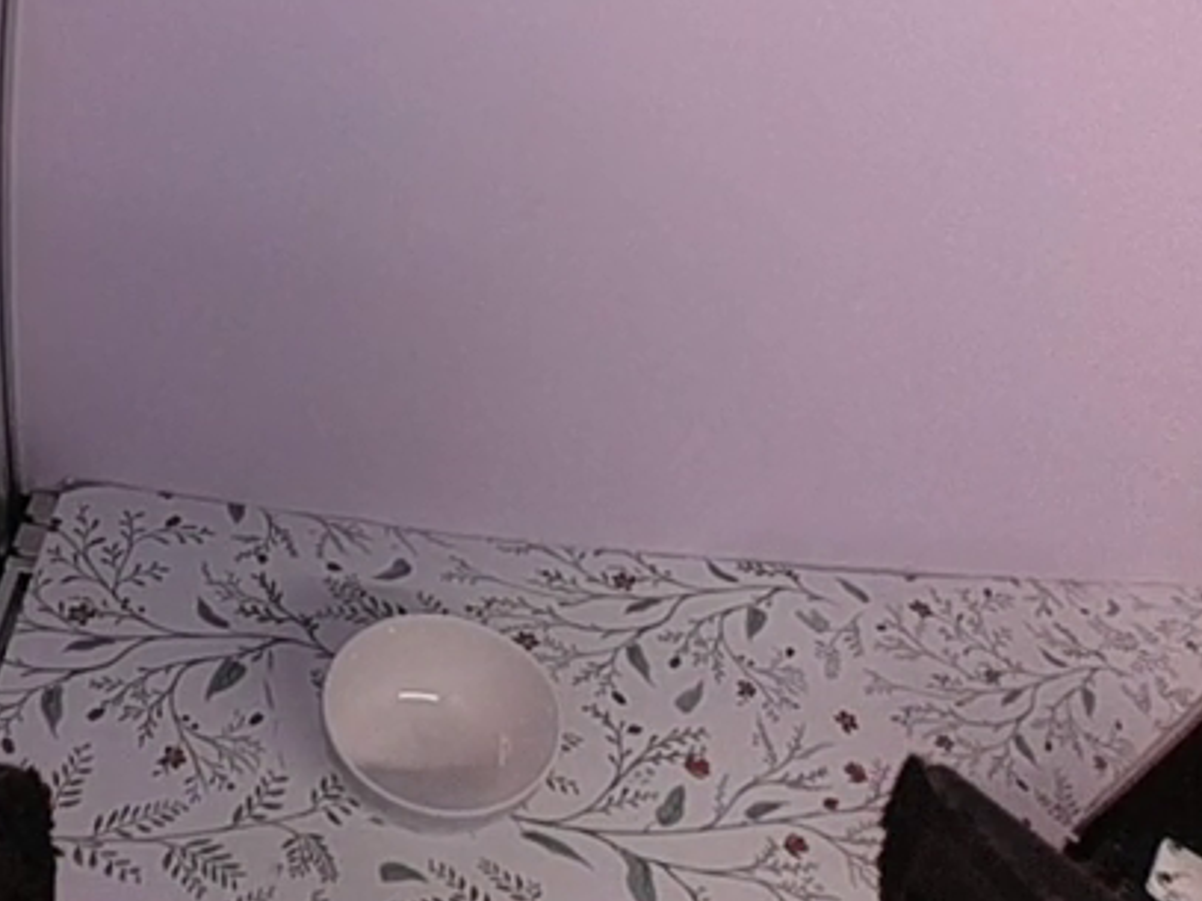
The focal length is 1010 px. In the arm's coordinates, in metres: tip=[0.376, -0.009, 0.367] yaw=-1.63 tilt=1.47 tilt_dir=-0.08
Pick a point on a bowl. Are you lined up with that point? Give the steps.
Bowl: at (435, 707)
Going straight down, the gripper lands: below the picture
Gap right in the picture ~ 0.055 m
Gap up in the picture ~ 0.266 m
Picture right, in the arm's axes = (cos(yaw), sin(yaw)) = (cos(-1.63), sin(-1.63)) = (-0.059, -0.998)
Picture up, in the arm's axes = (-sin(yaw), cos(yaw)) = (0.998, -0.059)
Move = gap right * picture right + gap up * picture up = 0.055 * (-0.059, -0.998) + 0.266 * (0.998, -0.059) = (0.262, -0.071) m
Target = tip + move = (0.376, -0.009) + (0.262, -0.071) = (0.638, -0.080) m
Distance to move = sqrt(0.262**2 + (-0.071)**2) = 0.271 m
Lined up (within 0.02 m)? 0.271 >= 0.02, so no
